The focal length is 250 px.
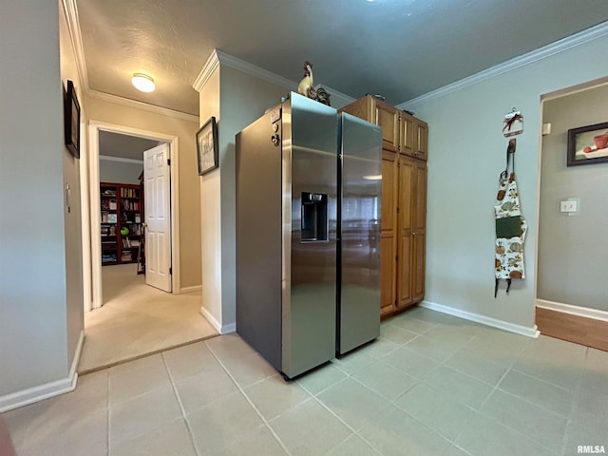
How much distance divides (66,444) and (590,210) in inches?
183

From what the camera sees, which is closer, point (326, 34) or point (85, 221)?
point (326, 34)

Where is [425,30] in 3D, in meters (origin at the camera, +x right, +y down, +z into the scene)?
(0.94, -1.52, 1.93)

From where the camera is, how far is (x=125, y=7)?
1.72 metres

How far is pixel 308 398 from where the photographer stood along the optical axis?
148cm

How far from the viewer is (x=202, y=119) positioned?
2.70 metres

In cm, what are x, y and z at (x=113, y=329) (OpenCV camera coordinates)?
(-180, 95, 236)

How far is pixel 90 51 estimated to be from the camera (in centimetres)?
219

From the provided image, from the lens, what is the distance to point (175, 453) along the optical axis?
1118 millimetres

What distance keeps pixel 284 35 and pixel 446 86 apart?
6.15ft

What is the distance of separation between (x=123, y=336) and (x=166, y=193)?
1.96 metres

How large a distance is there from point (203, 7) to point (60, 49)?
0.92 m

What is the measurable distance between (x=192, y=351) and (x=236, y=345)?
34cm

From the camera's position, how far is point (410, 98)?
3049 mm

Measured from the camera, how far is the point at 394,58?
228 centimetres

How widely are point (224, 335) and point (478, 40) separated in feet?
10.9

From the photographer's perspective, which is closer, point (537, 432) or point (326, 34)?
point (537, 432)

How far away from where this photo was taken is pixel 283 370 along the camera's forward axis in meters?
1.66

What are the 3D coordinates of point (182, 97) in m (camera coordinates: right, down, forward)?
(-1.46, -1.57, 3.01)

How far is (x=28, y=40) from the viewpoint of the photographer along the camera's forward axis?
1389 millimetres

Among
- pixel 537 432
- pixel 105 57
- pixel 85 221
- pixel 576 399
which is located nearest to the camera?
pixel 537 432

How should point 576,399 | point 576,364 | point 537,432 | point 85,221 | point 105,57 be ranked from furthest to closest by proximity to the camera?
point 85,221
point 105,57
point 576,364
point 576,399
point 537,432
